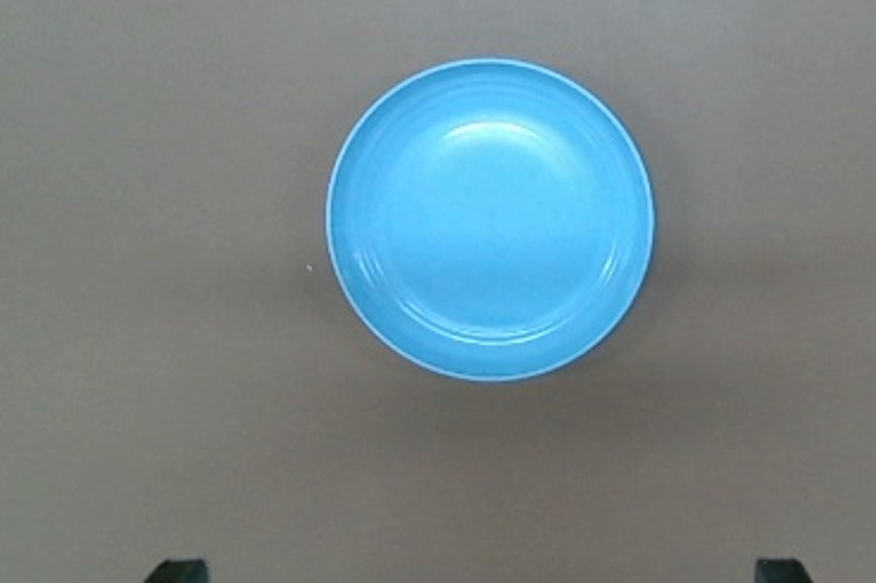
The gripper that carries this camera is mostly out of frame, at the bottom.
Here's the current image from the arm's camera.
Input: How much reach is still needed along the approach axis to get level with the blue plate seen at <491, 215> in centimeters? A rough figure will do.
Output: 41 cm.
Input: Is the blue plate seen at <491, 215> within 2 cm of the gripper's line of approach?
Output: Nope.
